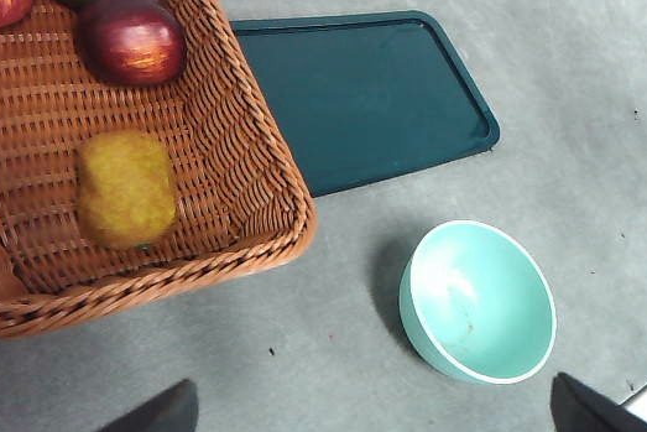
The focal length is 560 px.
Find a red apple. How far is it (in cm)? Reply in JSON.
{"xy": [129, 34], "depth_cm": 34.4}
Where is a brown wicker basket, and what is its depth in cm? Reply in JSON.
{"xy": [245, 203], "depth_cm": 37.3}
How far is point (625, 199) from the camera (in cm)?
60.3
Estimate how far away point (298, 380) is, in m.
0.364
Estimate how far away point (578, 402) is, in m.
0.106
